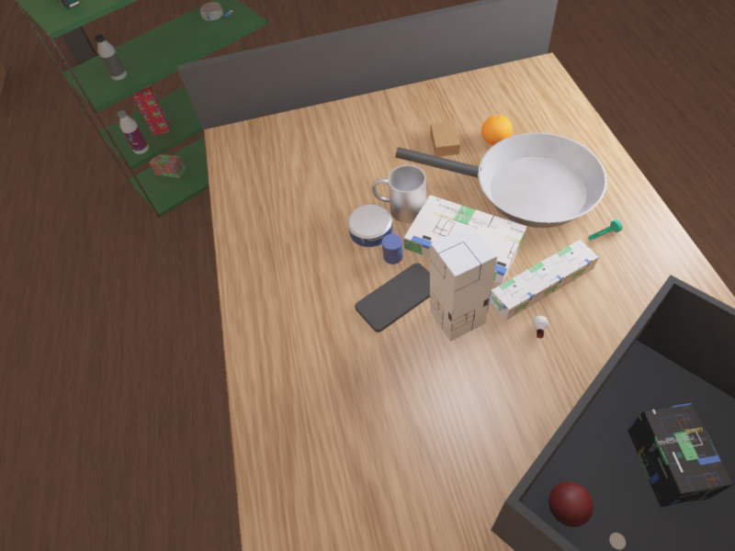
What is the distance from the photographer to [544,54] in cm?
135.3

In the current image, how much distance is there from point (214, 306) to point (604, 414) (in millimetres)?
1591

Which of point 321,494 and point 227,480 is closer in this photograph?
point 321,494

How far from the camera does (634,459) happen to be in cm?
79.7

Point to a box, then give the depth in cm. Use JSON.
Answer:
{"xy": [457, 217], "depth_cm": 104.0}

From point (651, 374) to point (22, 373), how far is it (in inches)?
81.39

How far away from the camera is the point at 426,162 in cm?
109.9

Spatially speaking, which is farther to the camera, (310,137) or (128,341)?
(128,341)

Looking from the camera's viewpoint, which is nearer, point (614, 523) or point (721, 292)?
point (614, 523)

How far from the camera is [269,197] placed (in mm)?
1159

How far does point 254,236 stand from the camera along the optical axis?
1102 mm

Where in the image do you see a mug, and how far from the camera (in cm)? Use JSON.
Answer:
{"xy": [403, 201], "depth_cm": 103.7}

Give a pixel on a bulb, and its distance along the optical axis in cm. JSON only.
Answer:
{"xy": [540, 325], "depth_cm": 91.2}

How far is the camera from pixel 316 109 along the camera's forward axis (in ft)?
4.295

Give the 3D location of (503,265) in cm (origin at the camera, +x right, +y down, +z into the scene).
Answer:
(23.7, -1.7, 96.8)

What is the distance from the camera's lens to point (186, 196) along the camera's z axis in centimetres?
244.0

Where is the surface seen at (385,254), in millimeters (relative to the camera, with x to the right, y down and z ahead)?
(33, -38, 1017)

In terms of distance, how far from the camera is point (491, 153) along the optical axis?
1.124m

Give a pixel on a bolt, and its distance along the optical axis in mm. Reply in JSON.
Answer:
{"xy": [613, 227], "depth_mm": 1019}

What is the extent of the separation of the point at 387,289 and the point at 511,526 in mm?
446

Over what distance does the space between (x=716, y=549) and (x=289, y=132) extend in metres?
1.083
